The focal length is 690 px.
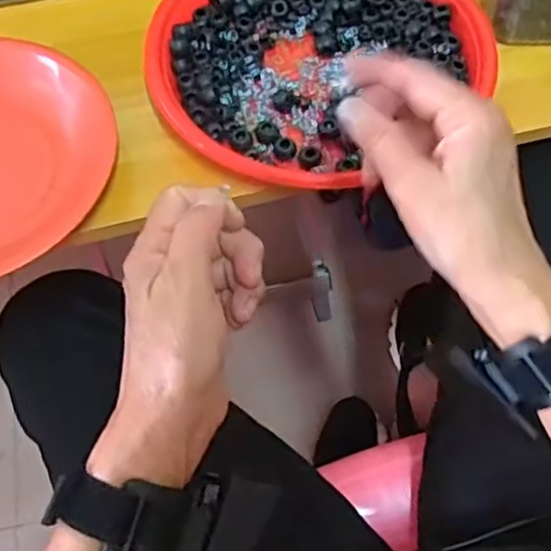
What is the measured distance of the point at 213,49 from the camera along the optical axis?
49.3 centimetres

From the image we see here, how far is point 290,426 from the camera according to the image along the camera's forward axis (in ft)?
2.752

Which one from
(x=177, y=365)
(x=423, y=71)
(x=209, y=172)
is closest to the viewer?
(x=177, y=365)

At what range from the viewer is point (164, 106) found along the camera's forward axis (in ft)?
1.511

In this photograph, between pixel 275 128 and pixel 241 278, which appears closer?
pixel 241 278

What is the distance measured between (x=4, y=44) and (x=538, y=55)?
38.2 cm

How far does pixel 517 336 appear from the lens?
32.2 centimetres

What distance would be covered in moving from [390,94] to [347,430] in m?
0.555

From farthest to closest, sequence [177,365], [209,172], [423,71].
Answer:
[209,172] > [423,71] > [177,365]

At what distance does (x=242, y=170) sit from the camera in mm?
444

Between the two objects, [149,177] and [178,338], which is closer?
[178,338]

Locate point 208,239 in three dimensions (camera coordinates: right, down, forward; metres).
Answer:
(-0.031, -0.017, 0.326)

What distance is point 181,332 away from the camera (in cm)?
30.3

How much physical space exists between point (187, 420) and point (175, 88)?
0.256 m

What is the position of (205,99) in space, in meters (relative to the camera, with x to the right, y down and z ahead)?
(-0.047, -0.120, 0.470)

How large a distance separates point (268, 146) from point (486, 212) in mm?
189

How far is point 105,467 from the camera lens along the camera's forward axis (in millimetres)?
299

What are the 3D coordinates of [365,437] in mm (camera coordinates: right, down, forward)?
(109, 194, 825)

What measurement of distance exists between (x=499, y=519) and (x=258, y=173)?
30.2cm

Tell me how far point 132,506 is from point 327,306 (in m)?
0.656

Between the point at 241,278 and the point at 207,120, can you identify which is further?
the point at 207,120

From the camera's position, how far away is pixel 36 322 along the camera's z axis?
551 millimetres

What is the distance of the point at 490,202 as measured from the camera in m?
0.313
